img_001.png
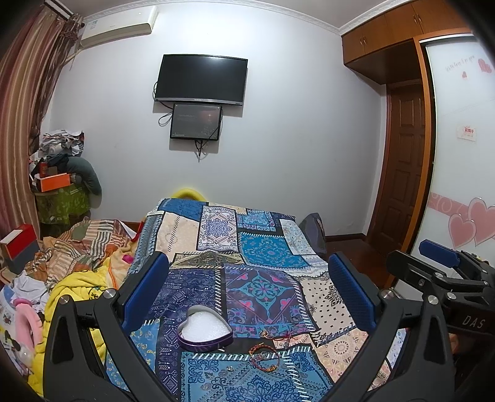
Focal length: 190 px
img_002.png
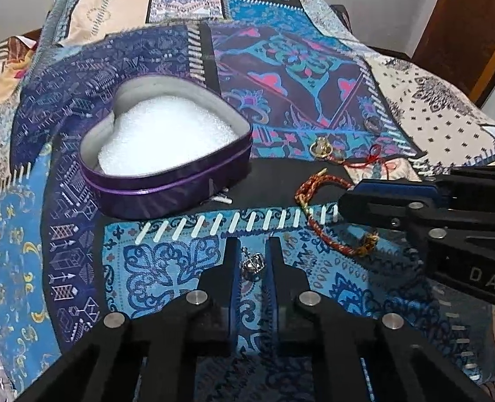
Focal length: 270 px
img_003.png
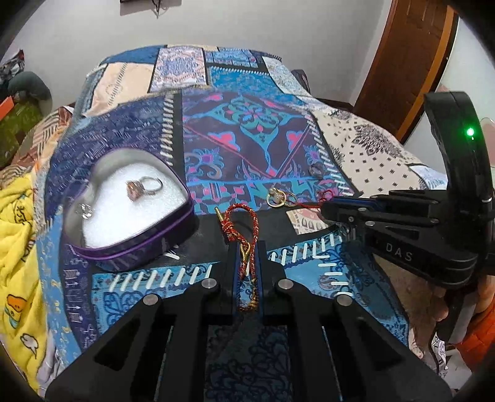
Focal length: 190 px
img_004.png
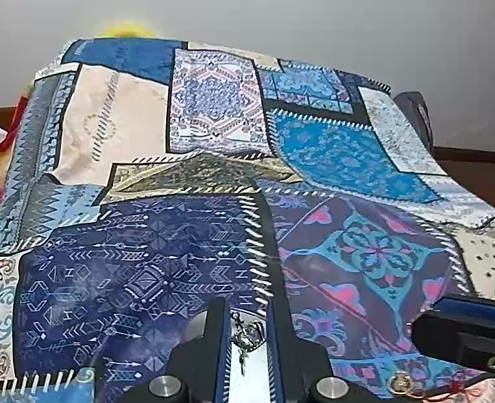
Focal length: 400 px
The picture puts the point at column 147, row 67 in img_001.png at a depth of 1176mm.
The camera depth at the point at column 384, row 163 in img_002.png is 215mm.
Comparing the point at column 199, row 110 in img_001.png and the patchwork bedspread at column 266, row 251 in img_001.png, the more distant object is the point at column 199, row 110 in img_001.png.
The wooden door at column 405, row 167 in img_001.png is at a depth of 1474mm.
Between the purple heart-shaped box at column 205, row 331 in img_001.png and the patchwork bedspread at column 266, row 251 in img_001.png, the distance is 513mm.
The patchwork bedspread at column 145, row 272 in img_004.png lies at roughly 285mm from the camera.
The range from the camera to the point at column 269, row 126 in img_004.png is 678mm.
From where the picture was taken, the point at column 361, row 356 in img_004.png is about 271mm away.
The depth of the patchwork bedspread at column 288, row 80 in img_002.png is 236mm.
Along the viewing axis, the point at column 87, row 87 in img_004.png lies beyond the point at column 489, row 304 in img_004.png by 452mm.
